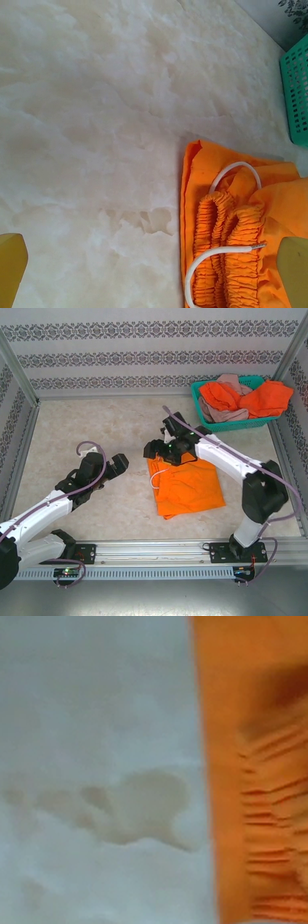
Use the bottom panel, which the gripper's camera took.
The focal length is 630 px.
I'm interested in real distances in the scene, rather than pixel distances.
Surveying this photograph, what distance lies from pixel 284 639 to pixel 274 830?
2.02 inches

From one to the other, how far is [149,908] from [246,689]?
3.24 inches

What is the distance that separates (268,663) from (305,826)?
0.180 ft

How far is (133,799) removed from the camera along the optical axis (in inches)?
8.63

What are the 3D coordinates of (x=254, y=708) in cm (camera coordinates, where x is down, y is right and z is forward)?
(-1.7, 2.7, 19.0)

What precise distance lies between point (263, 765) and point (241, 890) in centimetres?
5.2

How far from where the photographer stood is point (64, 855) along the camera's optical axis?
0.233m

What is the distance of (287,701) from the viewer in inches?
7.28

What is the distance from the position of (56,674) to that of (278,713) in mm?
89

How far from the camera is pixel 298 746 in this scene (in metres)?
0.161

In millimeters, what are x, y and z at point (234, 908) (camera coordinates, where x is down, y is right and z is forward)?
(44, 25, 202)

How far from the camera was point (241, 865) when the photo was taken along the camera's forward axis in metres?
0.198

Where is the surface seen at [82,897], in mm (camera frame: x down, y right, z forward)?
(48, -27, 233)

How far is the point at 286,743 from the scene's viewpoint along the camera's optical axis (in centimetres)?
16.3

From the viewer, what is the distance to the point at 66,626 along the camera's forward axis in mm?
222

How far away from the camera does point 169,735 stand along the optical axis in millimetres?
212

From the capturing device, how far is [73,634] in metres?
0.222
